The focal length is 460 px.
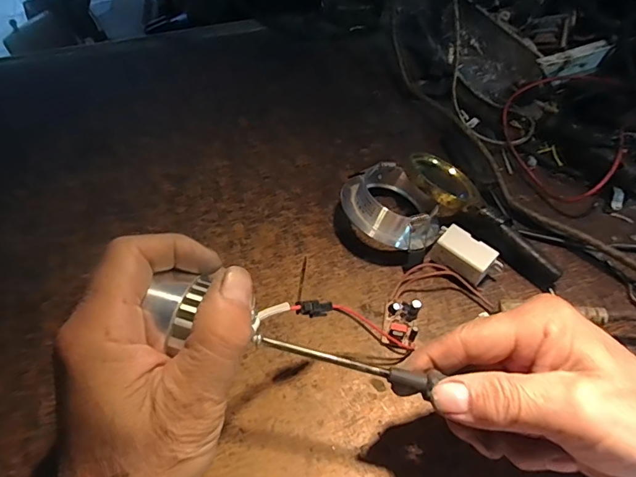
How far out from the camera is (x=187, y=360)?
0.185 meters

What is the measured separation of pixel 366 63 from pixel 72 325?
0.431m

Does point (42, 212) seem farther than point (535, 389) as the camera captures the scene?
Yes

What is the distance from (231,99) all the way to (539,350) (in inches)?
14.91

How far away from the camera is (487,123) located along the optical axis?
458mm

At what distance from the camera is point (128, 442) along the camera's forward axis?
0.176 m

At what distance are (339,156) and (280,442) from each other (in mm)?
253

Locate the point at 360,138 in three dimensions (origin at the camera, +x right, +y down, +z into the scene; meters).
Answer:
(0.041, -0.096, 0.448)

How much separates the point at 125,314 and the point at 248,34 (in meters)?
0.461

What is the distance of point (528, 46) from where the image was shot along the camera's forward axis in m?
0.477

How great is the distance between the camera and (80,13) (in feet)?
5.213

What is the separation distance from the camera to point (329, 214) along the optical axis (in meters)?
0.390

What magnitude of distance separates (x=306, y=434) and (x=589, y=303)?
0.762ft

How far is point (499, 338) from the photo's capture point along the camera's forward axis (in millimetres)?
228

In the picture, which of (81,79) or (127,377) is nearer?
(127,377)

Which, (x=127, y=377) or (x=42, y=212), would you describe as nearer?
(x=127, y=377)

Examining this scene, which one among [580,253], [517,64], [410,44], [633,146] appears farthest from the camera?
[410,44]

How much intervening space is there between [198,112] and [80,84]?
139 mm

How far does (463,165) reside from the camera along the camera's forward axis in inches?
16.47

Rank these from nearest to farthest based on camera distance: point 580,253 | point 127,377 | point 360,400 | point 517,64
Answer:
point 127,377 < point 360,400 < point 580,253 < point 517,64

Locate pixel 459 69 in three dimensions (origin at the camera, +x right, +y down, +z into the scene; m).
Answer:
(0.154, -0.184, 0.506)

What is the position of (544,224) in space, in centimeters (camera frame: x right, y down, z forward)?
(18.6, -1.1, 38.2)

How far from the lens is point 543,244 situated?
379 millimetres
